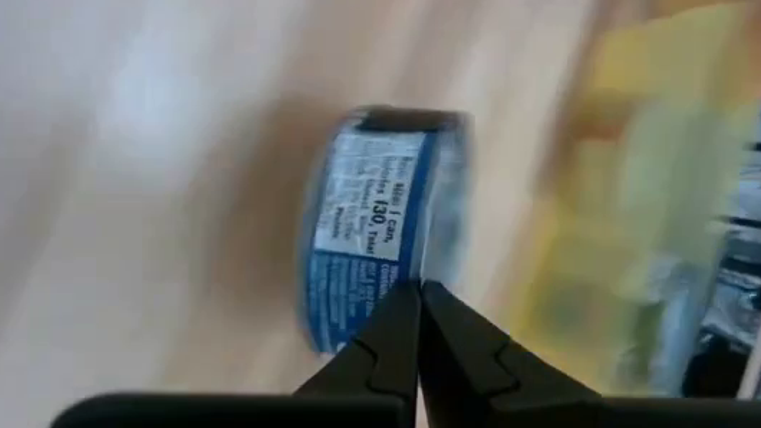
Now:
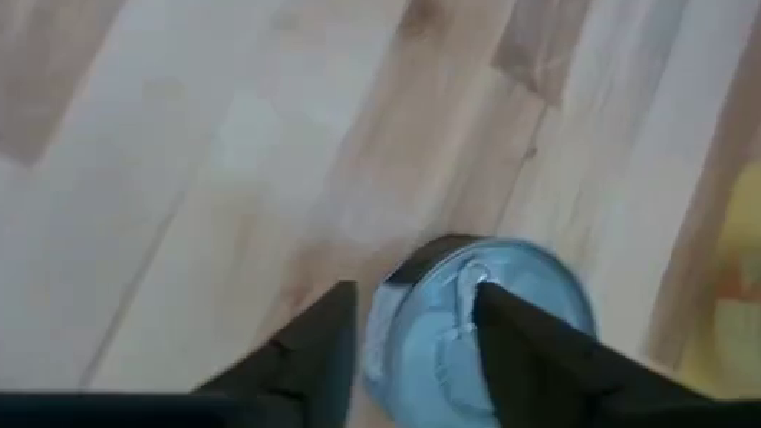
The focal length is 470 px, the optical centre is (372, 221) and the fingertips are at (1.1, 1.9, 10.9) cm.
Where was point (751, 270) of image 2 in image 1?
[606, 114]
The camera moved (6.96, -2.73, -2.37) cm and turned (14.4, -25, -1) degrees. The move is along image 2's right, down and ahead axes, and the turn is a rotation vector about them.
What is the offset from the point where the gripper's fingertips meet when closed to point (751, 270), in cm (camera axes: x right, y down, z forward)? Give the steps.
Match in image 1: (606, 114)
Lens distortion: small
Without the rotation = (606, 114) rotated by (-14.4, 25, 1) degrees = (948, 225)
Parallax in x = 948 - 751 = 197 px
Pixels from centre = 948 - 372 = 576 px
Depth = (focal length * move right - pixels from centre * move ahead) / parallax = (470 * 6.96 - 576 * (-2.37)) / 197 = (3271.2 - (-1365.12)) / 197 = 4636.32 / 197 = 23.5 cm
Right of the camera: about 19.2 cm
Down from the camera: about 2.5 cm
Offset = (right, down, depth) - fingertips = (19.2, 2.5, 23.5) - (1.1, 1.9, 10.9) = (18.1, 0.6, 12.6) cm
Between the fingers? no
